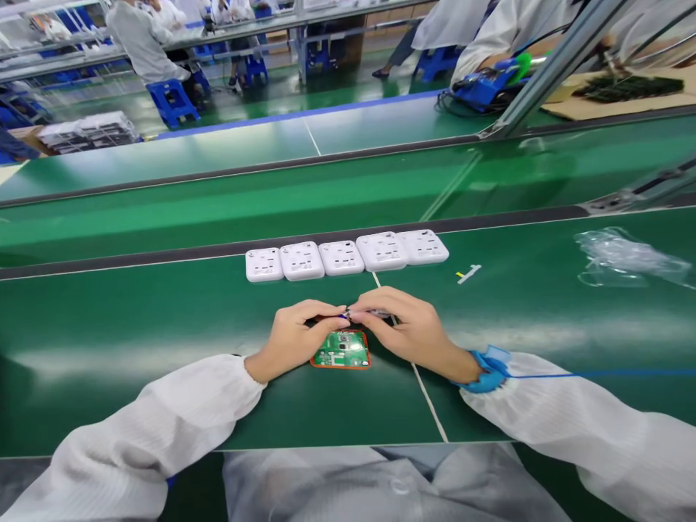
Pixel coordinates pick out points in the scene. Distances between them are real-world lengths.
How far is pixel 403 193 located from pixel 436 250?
0.474m

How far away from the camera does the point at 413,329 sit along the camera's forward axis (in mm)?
273

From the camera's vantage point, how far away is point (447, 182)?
0.867 meters

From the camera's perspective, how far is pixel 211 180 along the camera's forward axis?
51.6cm

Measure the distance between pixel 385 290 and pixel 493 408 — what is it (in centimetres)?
17.7

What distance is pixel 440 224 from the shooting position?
0.488m

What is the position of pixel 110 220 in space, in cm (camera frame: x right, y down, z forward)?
(-66.8, -15.9, 48.8)

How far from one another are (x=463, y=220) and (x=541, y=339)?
0.262m

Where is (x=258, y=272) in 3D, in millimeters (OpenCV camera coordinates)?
(-145, 27, 353)

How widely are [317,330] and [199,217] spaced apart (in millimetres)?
541

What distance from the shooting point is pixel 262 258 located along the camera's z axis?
37.3 centimetres

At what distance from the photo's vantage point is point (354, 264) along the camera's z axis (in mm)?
390

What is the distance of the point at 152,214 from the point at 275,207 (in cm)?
35.3

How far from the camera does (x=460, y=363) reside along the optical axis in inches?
11.25

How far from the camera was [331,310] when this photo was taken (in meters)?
0.286

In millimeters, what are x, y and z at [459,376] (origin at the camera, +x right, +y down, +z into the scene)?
(108, 159, 283)

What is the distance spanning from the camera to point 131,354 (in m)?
0.379
